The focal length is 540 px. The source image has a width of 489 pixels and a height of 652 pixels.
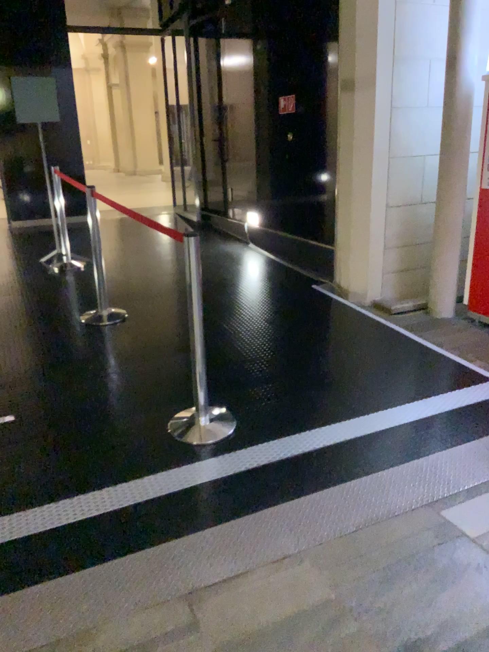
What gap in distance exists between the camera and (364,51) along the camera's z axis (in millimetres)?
4238

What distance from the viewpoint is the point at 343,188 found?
4.68 metres

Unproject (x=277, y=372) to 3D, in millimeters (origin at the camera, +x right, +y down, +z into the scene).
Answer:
(214, 332, 3406)

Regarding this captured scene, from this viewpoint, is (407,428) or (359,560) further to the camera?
(407,428)

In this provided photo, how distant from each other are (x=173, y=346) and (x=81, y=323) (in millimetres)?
782

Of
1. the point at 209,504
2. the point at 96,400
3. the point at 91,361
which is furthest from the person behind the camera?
the point at 91,361

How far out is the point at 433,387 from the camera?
3.19 m

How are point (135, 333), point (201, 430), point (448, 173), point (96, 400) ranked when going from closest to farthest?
1. point (201, 430)
2. point (96, 400)
3. point (135, 333)
4. point (448, 173)

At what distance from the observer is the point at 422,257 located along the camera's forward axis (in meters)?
4.91

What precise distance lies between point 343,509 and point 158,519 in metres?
0.75

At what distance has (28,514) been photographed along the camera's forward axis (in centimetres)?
219

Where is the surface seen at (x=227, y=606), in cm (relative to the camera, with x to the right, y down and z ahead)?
(-6, 94, 179)

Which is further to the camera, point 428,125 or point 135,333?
point 428,125

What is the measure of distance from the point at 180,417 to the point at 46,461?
2.30 ft

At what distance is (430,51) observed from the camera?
444 cm

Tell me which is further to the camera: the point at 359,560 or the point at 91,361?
the point at 91,361

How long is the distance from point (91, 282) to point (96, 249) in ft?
0.83

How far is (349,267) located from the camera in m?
4.80

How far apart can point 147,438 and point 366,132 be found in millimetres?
3060

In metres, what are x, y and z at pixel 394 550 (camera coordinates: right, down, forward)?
(0.56, 0.85, 2.01)

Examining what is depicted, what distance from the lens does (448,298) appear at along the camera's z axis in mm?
4391

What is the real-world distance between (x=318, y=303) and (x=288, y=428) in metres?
1.90

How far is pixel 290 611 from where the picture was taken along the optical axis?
1.77 meters
